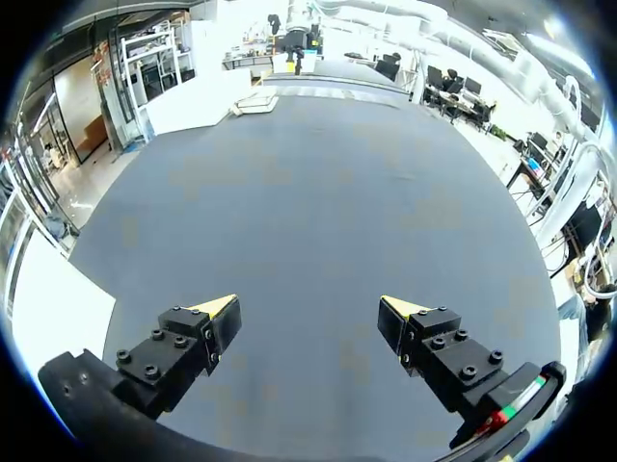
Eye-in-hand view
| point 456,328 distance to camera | 6.2 cm |
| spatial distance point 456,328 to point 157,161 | 68.9 cm |
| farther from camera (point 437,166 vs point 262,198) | point 437,166 |
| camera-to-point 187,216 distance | 33.0 cm |
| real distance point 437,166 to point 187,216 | 61.0 cm |
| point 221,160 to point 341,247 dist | 35.1 cm |
